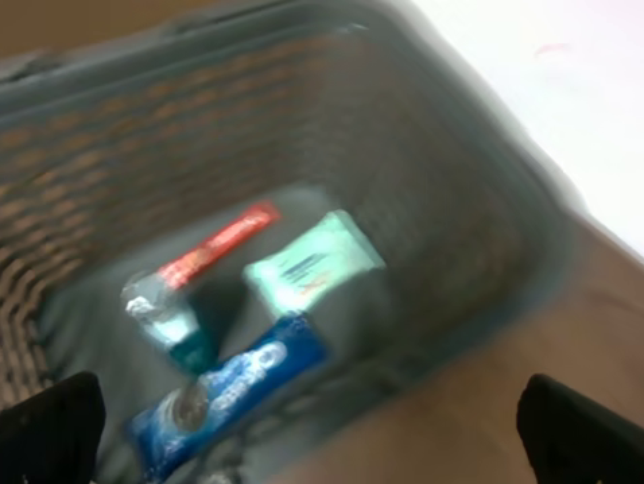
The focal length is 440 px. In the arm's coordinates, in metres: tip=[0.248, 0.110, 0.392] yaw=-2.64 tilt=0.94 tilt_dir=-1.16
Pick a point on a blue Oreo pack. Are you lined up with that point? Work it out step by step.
Blue Oreo pack: at (201, 409)
Where the gripper would land if it went straight down: (268, 439)
Offset right in the image ≈ -0.055 m
Offset up in the image ≈ 0.037 m
Image right, in the arm's axes = (cos(yaw), sin(yaw)) = (cos(-2.64), sin(-2.64)) = (-0.877, -0.481)
Image up, in the arm's axes = (-sin(yaw), cos(yaw)) = (0.481, -0.877)
Move = offset right · image right + offset up · image up = -0.055 · (-0.877, -0.481) + 0.037 · (0.481, -0.877) = (0.066, -0.006) m
New position = tip + move = (0.248, 0.110) + (0.066, -0.006) = (0.314, 0.104) m
Length of the move = √(0.066² + (-0.006)²) = 0.066 m
Lined up (within 0.02 m)? 0.066 ≥ 0.02, so no
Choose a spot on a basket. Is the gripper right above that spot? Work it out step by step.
Basket: at (63, 167)
Where the gripper would land if it went straight down: (268, 439)
Offset right in the image ≈ -0.170 m
Offset up in the image ≈ 0.199 m
Image right, in the arm's axes = (cos(yaw), sin(yaw)) = (cos(-2.64), sin(-2.64)) = (-0.877, -0.481)
Image up, in the arm's axes = (-sin(yaw), cos(yaw)) = (0.481, -0.877)
Move = offset right · image right + offset up · image up = -0.170 · (-0.877, -0.481) + 0.199 · (0.481, -0.877) = (0.245, -0.093) m
New position = tip + move = (0.248, 0.110) + (0.245, -0.093) = (0.493, 0.017) m
Length of the move = √(0.245² + (-0.093)²) = 0.262 m
Lined up (within 0.02 m)? 0.262 ≥ 0.02, so no
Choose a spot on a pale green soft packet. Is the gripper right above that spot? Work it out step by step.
Pale green soft packet: at (329, 255)
Where the gripper would land if it went straight down: (268, 439)
Offset right in the image ≈ 0.071 m
Offset up in the image ≈ 0.209 m
Image right, in the arm's axes = (cos(yaw), sin(yaw)) = (cos(-2.64), sin(-2.64)) = (-0.877, -0.481)
Image up, in the arm's axes = (-sin(yaw), cos(yaw)) = (0.481, -0.877)
Move = offset right · image right + offset up · image up = 0.071 · (-0.877, -0.481) + 0.209 · (0.481, -0.877) = (0.038, -0.217) m
New position = tip + move = (0.248, 0.110) + (0.038, -0.217) = (0.286, -0.107) m
Length of the move = √(0.038² + (-0.217)²) = 0.220 m
Lined up (within 0.02 m)? 0.220 ≥ 0.02, so no
